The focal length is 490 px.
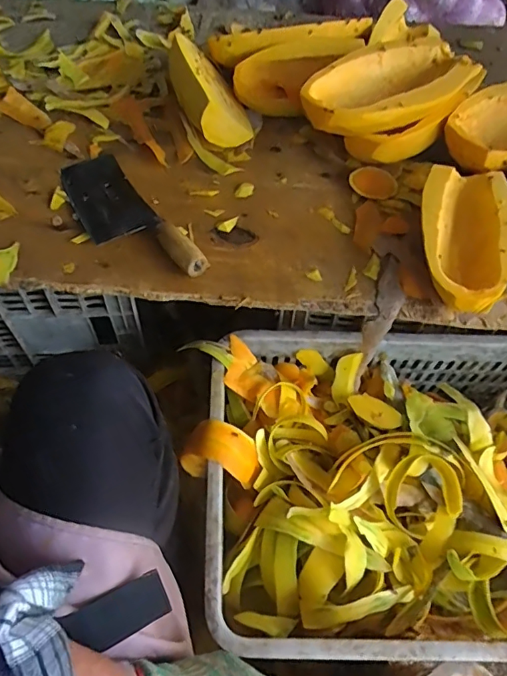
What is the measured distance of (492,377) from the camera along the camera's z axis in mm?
681

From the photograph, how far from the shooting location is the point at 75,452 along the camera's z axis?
1.204 feet

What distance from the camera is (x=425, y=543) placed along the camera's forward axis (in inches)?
20.88

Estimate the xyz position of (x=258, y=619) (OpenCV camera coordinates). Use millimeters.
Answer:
(5, 287, 498)

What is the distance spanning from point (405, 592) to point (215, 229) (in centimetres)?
45.4

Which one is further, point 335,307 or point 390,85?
point 390,85

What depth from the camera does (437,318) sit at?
0.54 m

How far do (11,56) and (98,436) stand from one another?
1.964ft

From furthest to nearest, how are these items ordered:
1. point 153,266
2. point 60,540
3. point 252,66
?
point 252,66, point 153,266, point 60,540

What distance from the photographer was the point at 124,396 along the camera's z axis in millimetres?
378

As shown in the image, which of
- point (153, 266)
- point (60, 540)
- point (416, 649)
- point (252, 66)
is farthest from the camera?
point (252, 66)

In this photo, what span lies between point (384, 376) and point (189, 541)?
330 mm

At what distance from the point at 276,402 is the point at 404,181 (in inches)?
13.41

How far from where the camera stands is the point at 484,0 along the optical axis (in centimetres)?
104.2

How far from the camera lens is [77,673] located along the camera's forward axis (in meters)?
0.28

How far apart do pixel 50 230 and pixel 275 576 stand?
0.47 meters

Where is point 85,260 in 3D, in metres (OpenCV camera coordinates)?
(-0.192, -0.088, 0.557)

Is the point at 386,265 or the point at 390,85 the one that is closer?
the point at 386,265

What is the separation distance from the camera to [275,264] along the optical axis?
57.4 centimetres

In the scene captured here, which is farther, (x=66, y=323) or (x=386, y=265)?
(x=66, y=323)

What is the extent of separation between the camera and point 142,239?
562 mm

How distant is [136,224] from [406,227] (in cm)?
32.9

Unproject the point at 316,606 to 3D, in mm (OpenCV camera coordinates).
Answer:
(64, 272, 494)
